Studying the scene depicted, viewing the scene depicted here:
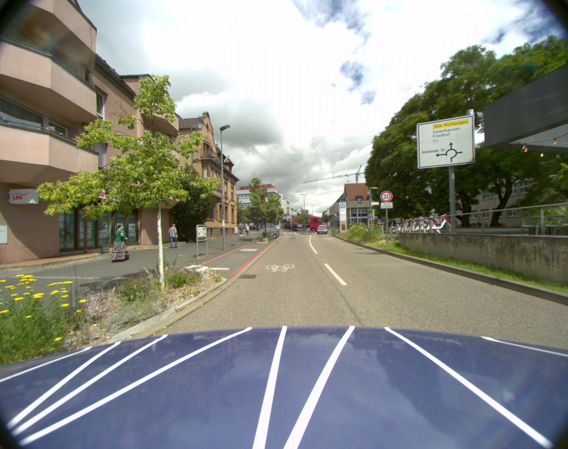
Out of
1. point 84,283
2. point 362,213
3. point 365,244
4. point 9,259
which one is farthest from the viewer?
point 362,213

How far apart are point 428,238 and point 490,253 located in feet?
9.10

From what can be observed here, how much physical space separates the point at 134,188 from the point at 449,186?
70.3ft

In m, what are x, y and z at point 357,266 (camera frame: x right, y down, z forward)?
(2.84, 1.55, 7.86)

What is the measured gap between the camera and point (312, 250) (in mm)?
13479

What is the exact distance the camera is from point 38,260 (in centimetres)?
792

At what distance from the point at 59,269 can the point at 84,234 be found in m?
2.66

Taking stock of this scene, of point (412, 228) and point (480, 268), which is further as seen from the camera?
point (412, 228)

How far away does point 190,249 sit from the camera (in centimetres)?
1366

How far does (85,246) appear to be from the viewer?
961 cm

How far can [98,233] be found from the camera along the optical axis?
10971mm

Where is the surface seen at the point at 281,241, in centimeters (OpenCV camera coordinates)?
(-41, 161, 2118)

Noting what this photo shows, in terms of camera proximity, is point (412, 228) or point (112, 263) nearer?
point (112, 263)

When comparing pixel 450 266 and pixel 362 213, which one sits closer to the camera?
pixel 450 266

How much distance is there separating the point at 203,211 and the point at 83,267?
1014 cm

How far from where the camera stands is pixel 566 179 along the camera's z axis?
8377 mm

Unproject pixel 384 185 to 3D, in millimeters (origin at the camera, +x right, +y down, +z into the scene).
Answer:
(11185, -4613, 22509)

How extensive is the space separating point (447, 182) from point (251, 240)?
750 inches

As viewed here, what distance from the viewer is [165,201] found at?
13.8 feet

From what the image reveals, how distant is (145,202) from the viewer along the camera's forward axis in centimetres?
410

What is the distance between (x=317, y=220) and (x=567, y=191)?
38117 mm

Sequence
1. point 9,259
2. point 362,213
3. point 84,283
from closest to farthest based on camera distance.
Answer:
point 84,283
point 9,259
point 362,213

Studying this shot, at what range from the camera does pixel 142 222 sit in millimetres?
13787
